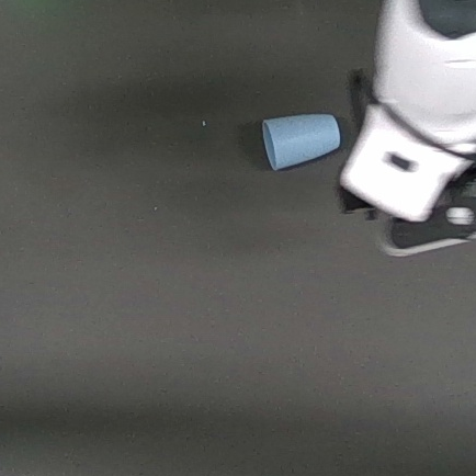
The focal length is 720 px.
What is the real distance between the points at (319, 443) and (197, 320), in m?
0.240
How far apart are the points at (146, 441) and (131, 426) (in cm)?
3.0
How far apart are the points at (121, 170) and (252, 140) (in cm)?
21.4
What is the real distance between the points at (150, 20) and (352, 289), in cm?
56.6
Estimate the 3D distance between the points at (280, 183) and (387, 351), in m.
0.297
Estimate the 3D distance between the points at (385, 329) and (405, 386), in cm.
8.2
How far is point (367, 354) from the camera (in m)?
1.016
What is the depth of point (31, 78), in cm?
119.5
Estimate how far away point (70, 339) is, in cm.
104.0
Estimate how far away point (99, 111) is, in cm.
116.8
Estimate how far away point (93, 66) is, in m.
1.198
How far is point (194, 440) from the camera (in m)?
0.987
